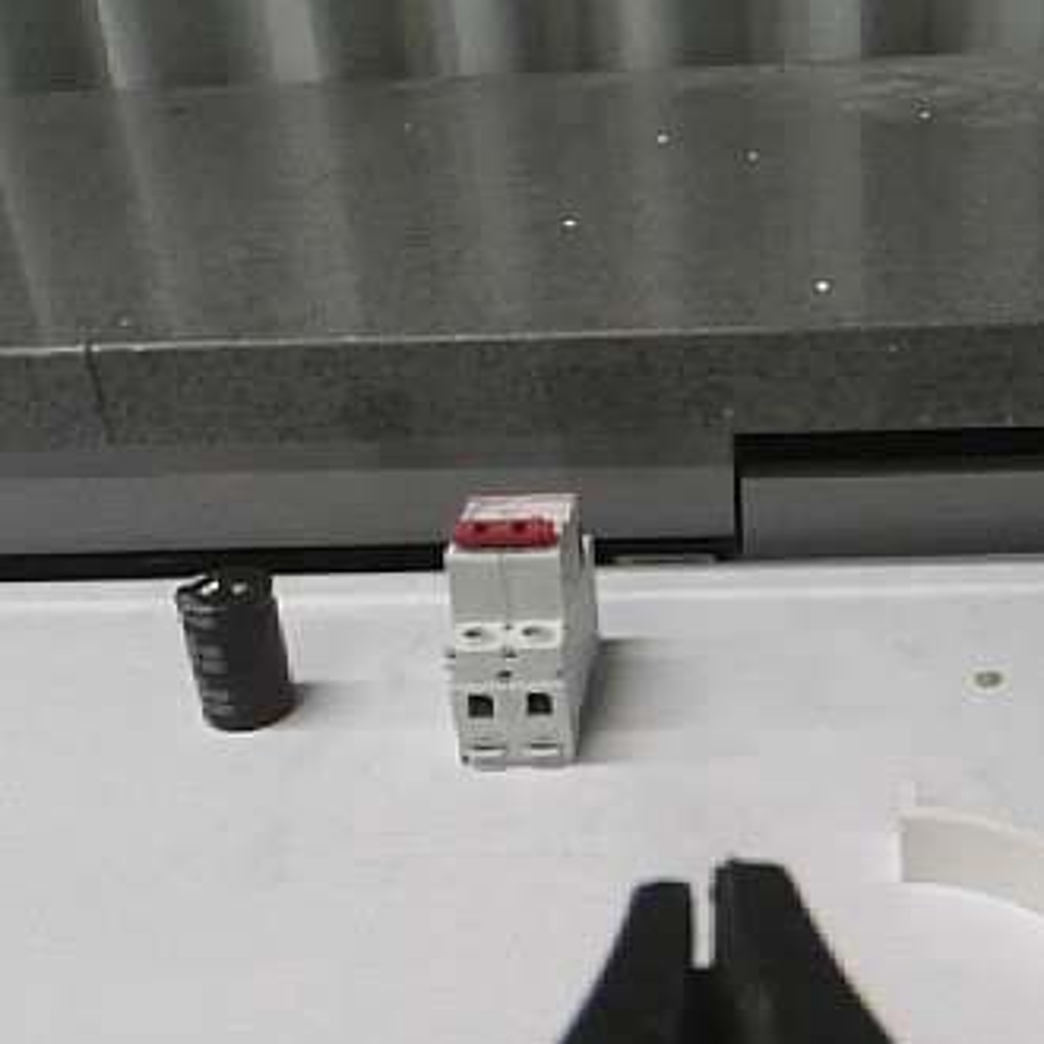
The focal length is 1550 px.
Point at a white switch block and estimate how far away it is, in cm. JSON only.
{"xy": [523, 640], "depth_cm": 46.2}
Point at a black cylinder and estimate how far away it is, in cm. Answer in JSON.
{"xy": [238, 653], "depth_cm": 49.3}
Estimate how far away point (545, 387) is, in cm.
55.4
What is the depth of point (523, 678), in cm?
46.4
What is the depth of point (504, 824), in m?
0.453
